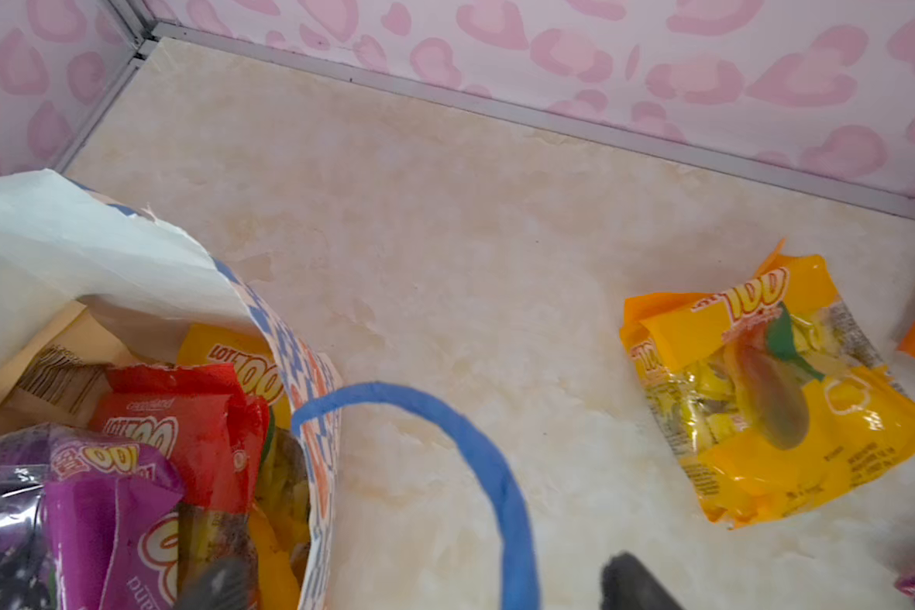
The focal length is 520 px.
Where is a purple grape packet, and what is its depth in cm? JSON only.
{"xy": [39, 515], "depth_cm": 22.5}
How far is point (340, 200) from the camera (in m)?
0.507
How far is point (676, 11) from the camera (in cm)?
40.3
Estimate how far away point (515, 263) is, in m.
0.458
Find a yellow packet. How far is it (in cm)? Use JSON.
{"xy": [788, 418], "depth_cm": 31.8}
